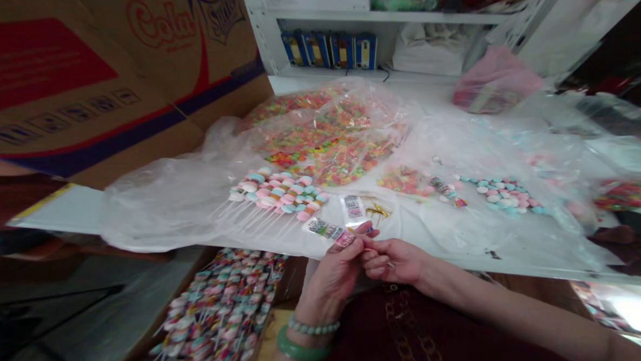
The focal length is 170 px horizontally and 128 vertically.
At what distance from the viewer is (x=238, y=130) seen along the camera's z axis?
59.2cm

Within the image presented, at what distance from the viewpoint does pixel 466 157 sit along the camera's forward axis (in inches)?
12.00

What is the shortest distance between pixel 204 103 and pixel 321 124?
1.069 feet

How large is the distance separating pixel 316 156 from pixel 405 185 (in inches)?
11.87

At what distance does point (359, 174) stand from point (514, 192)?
406mm

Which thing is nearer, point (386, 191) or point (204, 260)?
point (386, 191)

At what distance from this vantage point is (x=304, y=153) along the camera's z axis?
0.589 m

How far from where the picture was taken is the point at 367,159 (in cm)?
50.3

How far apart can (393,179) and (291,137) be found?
0.375 meters

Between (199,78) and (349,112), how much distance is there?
0.401 meters

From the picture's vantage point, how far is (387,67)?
1.013 meters

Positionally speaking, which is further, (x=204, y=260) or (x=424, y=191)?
(x=204, y=260)

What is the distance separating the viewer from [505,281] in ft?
1.770

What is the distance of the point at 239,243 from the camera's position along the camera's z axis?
0.415 metres

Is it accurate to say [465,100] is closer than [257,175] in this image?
No

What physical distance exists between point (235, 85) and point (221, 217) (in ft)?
1.836

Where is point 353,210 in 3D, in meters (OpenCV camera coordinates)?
(0.080, 0.095, 0.415)

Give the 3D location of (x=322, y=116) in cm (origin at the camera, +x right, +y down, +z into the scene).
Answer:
(1.1, -27.5, 58.1)

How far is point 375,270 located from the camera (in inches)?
9.58

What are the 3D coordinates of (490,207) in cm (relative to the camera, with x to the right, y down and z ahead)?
(40.7, 8.7, 33.2)

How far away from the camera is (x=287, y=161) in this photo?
55.2cm
